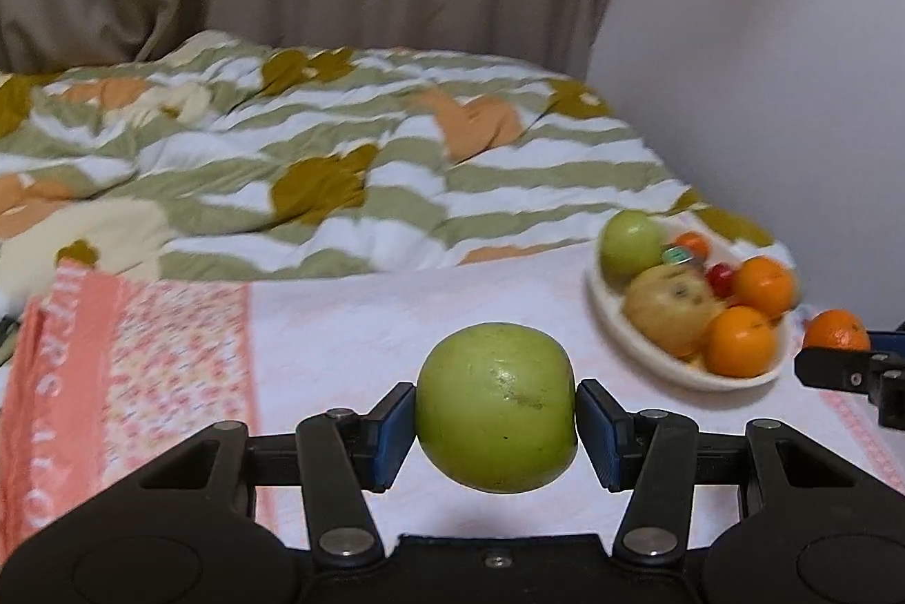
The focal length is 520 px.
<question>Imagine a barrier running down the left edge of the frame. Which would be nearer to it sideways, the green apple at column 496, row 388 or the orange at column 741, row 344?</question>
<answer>the green apple</answer>
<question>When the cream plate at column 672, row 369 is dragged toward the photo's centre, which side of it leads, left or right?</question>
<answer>left</answer>
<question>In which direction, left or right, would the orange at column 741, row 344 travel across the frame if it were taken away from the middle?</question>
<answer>right</answer>
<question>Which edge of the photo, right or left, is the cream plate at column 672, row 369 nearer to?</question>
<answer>right</answer>
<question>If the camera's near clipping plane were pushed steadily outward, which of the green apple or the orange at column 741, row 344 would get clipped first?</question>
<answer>the green apple</answer>
